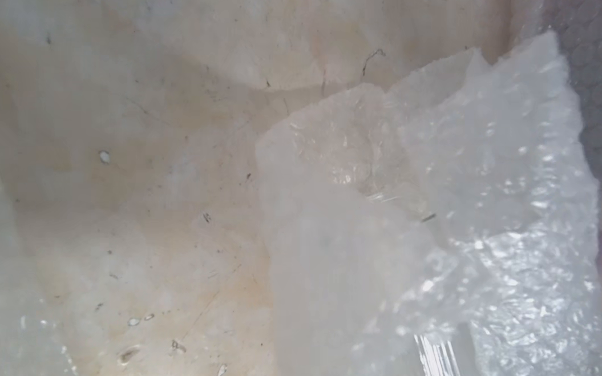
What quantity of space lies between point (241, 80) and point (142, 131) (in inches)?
1.82

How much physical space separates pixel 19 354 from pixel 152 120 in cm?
9.7

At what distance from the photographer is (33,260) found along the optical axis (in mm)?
131

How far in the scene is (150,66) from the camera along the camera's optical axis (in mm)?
149

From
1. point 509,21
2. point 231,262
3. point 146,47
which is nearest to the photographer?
point 146,47

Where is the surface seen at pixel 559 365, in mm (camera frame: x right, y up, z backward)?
(112, -73, -165)

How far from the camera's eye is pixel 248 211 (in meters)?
0.174

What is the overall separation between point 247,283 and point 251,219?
0.028 m

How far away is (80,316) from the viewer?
0.459 feet

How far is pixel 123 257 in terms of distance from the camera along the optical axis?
0.483 feet

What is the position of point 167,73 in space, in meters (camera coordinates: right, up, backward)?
(-0.052, 0.041, -0.153)

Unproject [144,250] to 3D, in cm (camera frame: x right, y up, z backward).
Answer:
(-6.5, -2.5, -15.1)

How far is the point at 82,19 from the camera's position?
13.7 centimetres

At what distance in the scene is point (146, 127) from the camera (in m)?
0.150

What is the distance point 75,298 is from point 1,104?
0.068 m

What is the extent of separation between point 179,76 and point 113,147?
3.7cm

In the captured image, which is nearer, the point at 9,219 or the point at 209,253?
the point at 9,219

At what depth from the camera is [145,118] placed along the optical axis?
0.149 m

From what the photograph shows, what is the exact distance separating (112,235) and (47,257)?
0.023 meters

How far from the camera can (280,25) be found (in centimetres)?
17.5

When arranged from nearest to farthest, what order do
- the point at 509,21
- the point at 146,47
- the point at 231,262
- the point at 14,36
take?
1. the point at 14,36
2. the point at 146,47
3. the point at 231,262
4. the point at 509,21

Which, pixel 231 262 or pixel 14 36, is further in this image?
pixel 231 262

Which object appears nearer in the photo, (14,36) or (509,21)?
(14,36)
